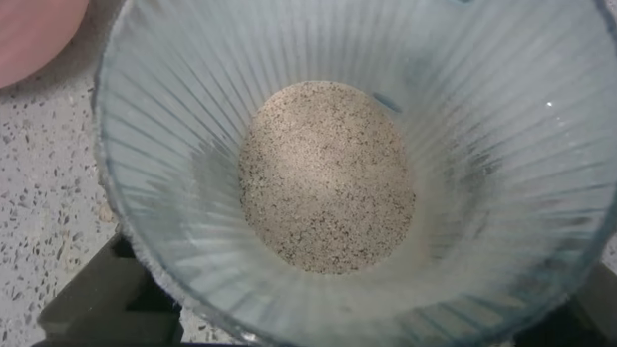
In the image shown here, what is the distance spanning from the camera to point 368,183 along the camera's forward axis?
0.501 feet

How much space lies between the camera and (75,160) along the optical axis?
6.35 inches

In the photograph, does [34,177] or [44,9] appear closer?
[44,9]

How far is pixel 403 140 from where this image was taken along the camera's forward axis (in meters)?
0.16

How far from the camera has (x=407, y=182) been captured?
5.99 inches

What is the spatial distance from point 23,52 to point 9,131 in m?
0.05

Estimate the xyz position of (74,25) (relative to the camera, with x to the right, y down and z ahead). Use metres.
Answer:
(-0.110, -0.070, 0.152)

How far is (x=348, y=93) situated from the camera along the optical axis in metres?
0.16

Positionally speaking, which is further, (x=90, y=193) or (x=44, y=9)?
(x=90, y=193)

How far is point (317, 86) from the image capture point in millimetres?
163

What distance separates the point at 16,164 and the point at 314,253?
156 millimetres

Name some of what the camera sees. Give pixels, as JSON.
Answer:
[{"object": "cup", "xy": [193, 114]}]

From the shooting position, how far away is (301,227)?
0.15 metres

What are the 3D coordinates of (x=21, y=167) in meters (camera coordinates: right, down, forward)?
(-0.144, -0.003, 0.161)

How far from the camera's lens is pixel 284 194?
5.96 inches

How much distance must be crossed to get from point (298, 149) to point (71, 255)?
0.12m
